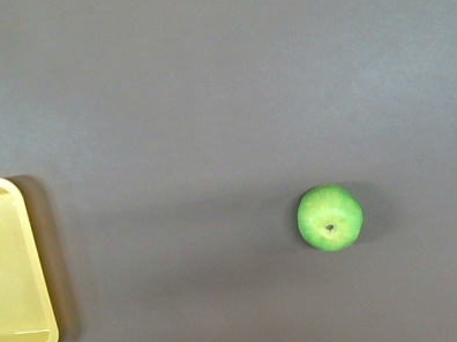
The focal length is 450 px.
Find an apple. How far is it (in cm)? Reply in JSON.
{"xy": [330, 214], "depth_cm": 50.7}
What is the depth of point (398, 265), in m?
0.573
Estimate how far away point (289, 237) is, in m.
0.587
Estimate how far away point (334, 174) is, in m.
0.561
